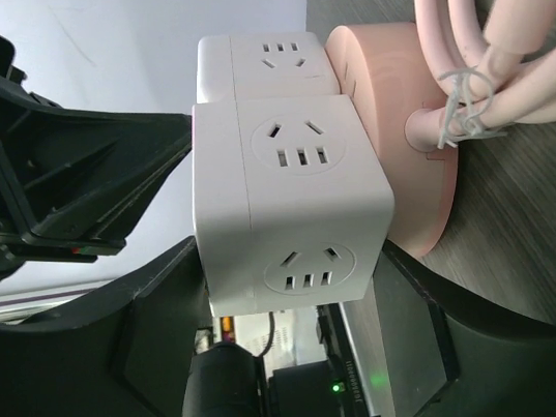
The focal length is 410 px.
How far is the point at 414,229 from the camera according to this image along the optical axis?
139 mm

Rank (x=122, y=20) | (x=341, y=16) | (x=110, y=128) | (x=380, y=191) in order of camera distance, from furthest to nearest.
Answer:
(x=122, y=20), (x=341, y=16), (x=110, y=128), (x=380, y=191)

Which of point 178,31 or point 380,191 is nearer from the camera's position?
point 380,191

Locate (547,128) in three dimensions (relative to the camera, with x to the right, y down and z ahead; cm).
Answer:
(6.5, -1.9, 9.3)

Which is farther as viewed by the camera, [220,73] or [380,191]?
[220,73]

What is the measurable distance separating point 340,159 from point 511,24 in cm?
5.9

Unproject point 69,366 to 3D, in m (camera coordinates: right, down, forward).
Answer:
(-0.031, 0.024, 0.063)

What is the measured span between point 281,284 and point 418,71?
0.273ft

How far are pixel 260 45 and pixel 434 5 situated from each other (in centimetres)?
8.2

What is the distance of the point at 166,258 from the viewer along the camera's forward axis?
11.7 cm

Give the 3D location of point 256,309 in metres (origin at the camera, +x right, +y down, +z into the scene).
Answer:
(-0.007, 0.035, 0.144)

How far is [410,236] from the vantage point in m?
0.141

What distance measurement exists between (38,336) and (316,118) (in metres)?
0.104

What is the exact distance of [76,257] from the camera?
207mm

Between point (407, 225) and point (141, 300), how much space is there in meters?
0.089

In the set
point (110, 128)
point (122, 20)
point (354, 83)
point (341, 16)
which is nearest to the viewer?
point (354, 83)

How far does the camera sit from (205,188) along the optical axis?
0.116m

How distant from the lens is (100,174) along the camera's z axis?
19.0 cm

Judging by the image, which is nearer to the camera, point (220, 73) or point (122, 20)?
point (220, 73)

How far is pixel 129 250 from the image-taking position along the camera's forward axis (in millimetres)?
665

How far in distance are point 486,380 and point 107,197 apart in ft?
0.544

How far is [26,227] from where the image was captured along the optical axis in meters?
0.178

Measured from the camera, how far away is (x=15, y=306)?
692mm
